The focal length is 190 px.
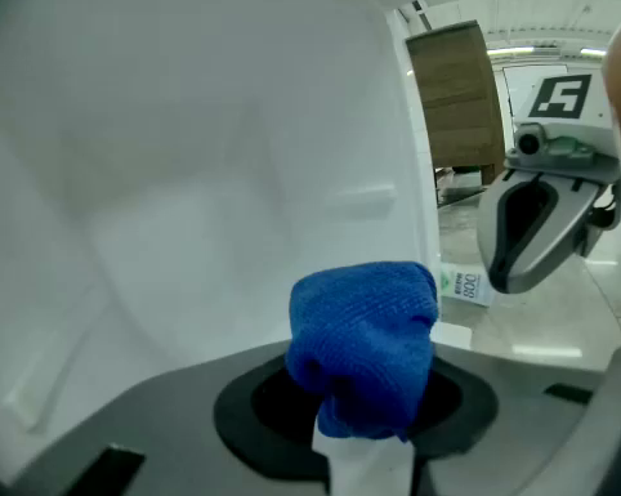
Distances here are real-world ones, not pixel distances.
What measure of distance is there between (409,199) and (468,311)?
0.24 m

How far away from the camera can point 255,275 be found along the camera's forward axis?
8.63 inches

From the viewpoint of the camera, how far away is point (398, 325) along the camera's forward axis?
6.4cm

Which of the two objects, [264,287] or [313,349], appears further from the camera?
[264,287]

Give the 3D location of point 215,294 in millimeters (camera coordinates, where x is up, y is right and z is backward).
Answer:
(-47, -97, -193)

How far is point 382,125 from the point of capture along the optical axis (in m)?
0.12

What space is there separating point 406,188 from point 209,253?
189 millimetres

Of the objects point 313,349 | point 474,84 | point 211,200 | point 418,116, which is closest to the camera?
point 313,349

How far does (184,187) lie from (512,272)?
0.27 metres

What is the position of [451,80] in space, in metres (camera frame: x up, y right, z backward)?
(0.578, 0.453, -0.418)

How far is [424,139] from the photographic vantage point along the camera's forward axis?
0.407 ft

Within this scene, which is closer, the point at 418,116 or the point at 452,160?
the point at 418,116

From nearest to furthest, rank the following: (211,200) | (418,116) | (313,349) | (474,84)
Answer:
1. (313,349)
2. (418,116)
3. (211,200)
4. (474,84)

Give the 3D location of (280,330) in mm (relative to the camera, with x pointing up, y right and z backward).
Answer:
(-100, -38, -230)

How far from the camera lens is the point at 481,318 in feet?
0.69

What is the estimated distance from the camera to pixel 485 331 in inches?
7.50

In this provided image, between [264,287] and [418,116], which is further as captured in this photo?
[264,287]

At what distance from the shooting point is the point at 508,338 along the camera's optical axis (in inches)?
6.42

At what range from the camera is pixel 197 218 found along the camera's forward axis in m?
0.18

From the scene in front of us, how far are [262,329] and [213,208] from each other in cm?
14.3

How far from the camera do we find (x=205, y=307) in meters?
0.18

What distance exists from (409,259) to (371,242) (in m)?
0.04

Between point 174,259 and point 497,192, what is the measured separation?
29.0cm
